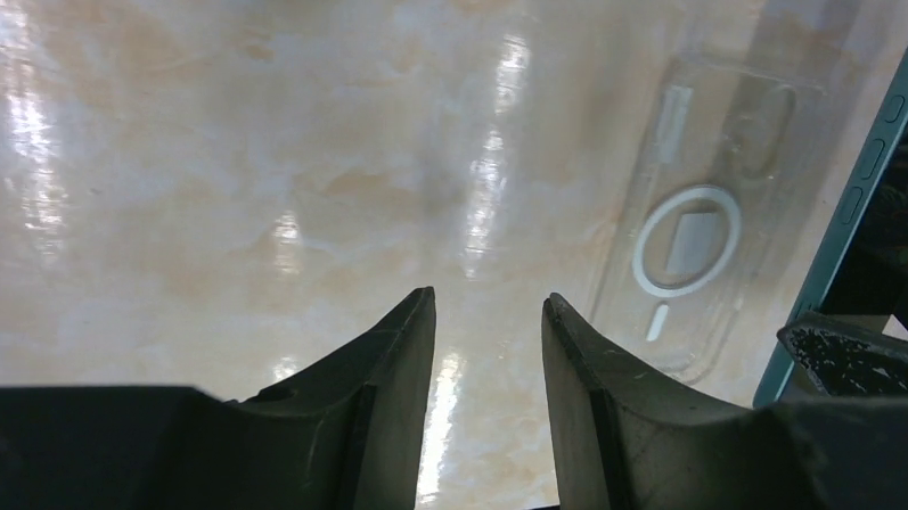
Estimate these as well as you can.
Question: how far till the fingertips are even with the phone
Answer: around 30 millimeters

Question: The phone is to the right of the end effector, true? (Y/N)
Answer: Y

